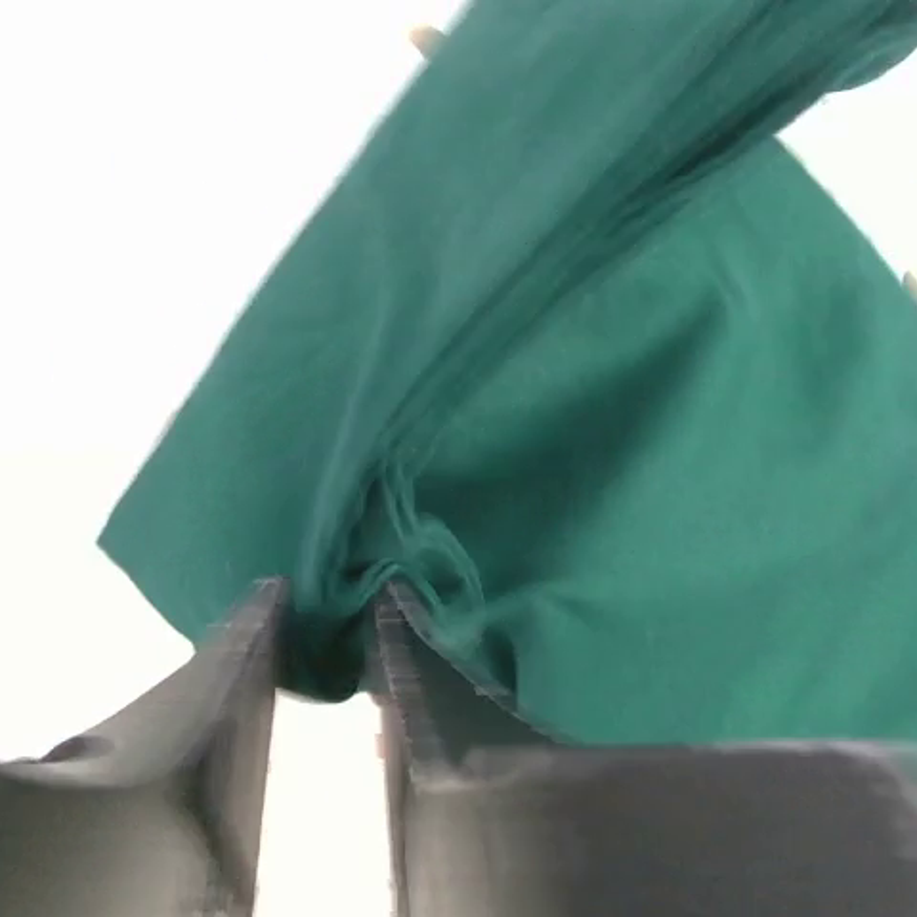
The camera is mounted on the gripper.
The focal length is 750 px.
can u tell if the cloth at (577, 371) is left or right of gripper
right
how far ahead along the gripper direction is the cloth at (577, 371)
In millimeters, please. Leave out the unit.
120
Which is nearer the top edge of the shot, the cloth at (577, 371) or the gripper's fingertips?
the cloth at (577, 371)
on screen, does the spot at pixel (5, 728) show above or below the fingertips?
below
